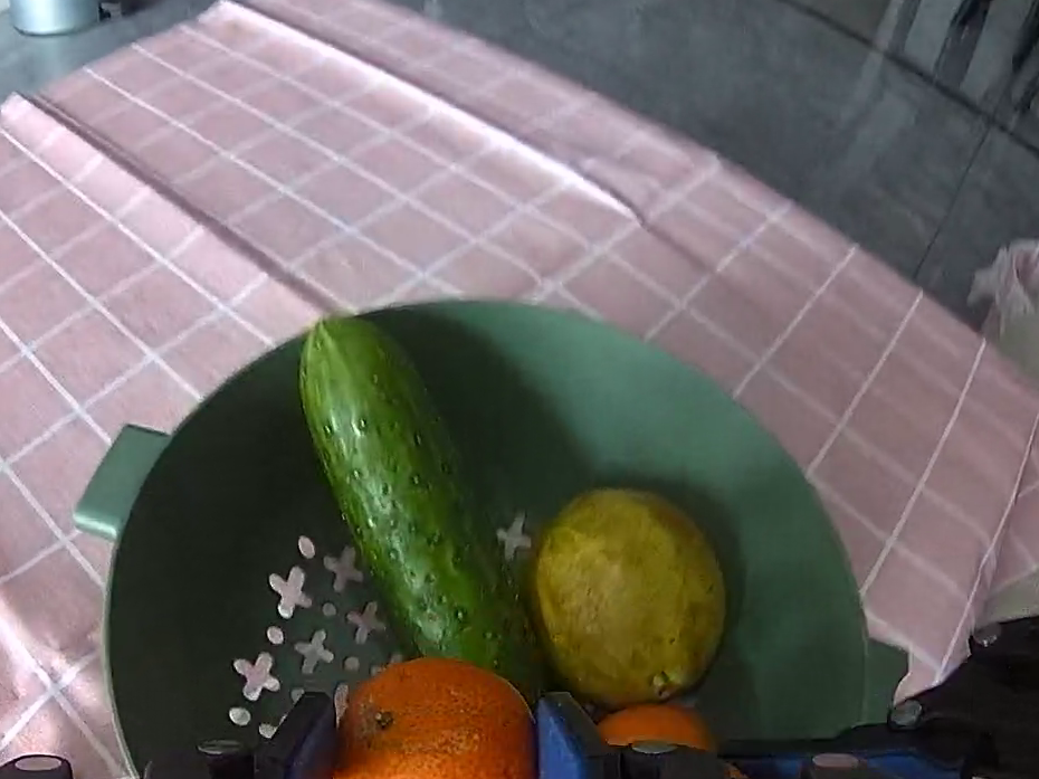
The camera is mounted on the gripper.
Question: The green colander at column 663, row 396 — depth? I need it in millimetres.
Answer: It's about 252 millimetres away.

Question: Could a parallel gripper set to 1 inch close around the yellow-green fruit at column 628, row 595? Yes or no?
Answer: No.

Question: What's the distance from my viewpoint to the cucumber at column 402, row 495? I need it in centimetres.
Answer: Maybe 22.1 centimetres.

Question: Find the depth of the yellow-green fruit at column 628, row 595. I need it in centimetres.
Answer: Its depth is about 22.6 centimetres.

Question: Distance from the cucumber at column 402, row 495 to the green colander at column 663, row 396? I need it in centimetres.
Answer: They're about 9.1 centimetres apart.

